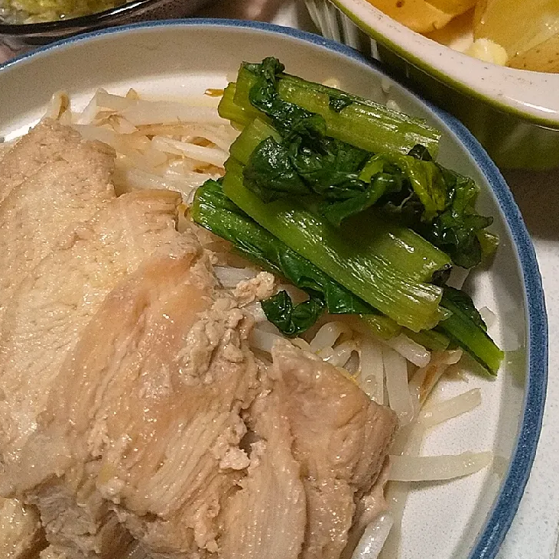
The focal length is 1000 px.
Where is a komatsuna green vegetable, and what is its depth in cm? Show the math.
Position in the image: (349, 208)
Edge pixels: (222, 99), (502, 355)
Apparent span = √((502 - 222)² + (355 - 99)²) = 379 px
Physical span ≈ 10.0 cm
Distance from the camera = focal length · physical span / apparent span = 1000 · 10.0 / 379 = 26.4 cm
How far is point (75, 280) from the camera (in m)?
0.241
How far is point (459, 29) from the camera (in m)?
0.313
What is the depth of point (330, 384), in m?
0.241
